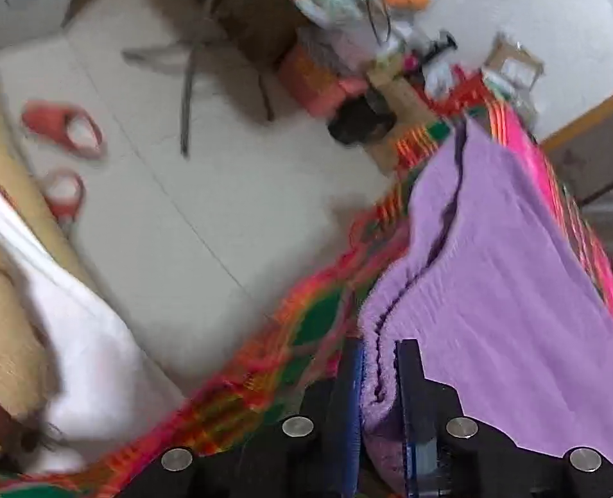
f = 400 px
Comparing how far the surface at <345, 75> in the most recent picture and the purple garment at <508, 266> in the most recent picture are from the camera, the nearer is the purple garment at <508, 266> in the most recent picture.
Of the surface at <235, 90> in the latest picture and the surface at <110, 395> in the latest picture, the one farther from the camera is the surface at <235, 90> in the latest picture.
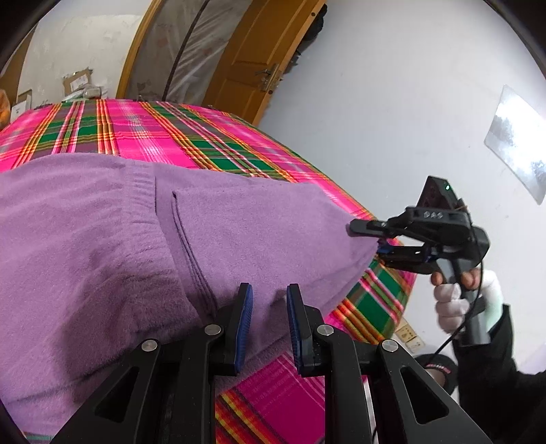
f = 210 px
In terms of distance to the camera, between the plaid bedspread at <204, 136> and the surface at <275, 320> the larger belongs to the plaid bedspread at <204, 136>.
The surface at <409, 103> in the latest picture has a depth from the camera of 66.2 cm.
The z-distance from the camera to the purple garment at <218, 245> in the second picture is 14.1 cm.
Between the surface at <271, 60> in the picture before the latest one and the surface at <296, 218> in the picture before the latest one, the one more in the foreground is the surface at <296, 218> in the picture before the latest one.
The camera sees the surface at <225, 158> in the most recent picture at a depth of 31.1 cm.
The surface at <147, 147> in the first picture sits 93.2 cm from the camera.
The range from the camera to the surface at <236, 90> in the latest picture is 116.1 cm.
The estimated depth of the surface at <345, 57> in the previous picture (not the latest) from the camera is 130.9 cm.
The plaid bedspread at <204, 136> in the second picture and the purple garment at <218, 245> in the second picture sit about 30.7 cm from each other.
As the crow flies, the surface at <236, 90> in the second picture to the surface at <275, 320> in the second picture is 147.4 cm.
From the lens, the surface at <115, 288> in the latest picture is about 7.6 cm away.
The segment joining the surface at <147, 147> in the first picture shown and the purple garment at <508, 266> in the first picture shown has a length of 93.0 cm.
